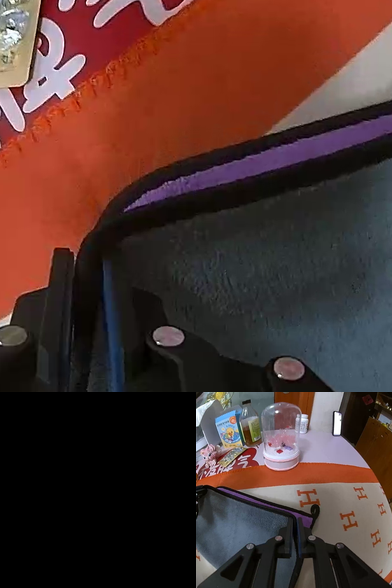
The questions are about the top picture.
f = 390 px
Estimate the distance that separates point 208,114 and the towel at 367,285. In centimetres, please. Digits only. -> 10.1
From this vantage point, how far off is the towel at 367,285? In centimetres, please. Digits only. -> 14.1
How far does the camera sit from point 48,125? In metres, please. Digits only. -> 0.182
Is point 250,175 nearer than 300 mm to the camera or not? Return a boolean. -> true
